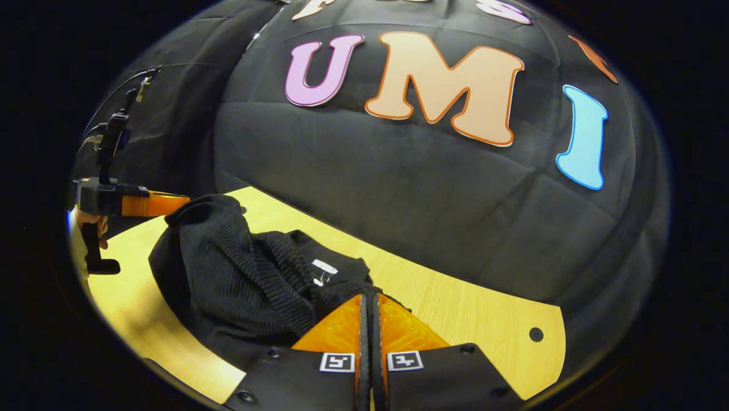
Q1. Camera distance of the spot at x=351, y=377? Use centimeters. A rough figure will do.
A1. Looks like 5 centimeters.

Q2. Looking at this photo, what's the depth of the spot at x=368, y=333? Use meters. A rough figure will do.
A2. It's roughly 0.08 meters from the lens.

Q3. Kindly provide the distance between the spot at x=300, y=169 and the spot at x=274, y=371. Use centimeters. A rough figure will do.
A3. About 61 centimeters apart.

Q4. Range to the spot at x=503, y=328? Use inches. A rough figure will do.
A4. It's 12 inches away.

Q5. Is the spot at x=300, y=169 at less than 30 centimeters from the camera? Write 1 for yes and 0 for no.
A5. 0

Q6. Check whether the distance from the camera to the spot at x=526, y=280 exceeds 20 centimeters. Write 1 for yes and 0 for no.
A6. 1

